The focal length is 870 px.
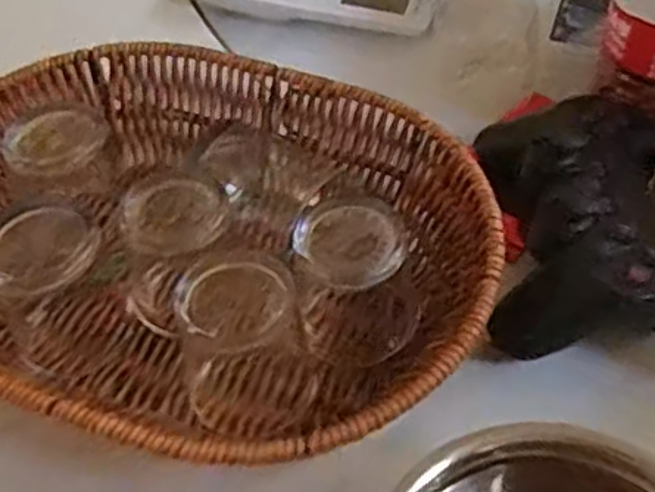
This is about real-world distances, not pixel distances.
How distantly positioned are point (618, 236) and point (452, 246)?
73mm

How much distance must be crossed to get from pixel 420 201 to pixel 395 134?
35mm

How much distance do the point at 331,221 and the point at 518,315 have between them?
0.322ft

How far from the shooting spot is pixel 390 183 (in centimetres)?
42.6

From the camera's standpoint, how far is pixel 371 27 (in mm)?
561

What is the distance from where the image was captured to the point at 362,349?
389mm

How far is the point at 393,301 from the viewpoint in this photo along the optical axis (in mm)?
393

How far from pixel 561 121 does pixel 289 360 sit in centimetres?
18.3

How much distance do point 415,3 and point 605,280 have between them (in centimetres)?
26.3

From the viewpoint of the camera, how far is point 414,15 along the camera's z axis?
0.56 m

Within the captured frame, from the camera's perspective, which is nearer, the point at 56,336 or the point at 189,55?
the point at 56,336

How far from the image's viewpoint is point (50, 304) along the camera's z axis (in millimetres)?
410

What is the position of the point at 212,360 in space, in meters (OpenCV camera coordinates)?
(-0.050, 0.050, 0.390)

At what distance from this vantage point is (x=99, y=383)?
39.7cm

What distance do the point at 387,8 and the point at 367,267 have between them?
270mm

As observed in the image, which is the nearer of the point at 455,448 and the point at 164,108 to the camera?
the point at 455,448

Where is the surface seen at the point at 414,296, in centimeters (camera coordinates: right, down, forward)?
(3.9, 2.3, 39.2)

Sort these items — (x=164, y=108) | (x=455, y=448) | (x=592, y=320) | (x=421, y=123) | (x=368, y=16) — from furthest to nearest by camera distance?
(x=368, y=16) → (x=164, y=108) → (x=421, y=123) → (x=592, y=320) → (x=455, y=448)

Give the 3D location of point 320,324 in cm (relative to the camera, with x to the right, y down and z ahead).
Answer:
(-0.3, 3.5, 39.7)

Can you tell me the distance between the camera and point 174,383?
390 mm

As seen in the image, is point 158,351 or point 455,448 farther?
point 158,351

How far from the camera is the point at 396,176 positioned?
0.42 meters

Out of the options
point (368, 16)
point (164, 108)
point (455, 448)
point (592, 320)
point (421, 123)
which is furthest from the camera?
point (368, 16)
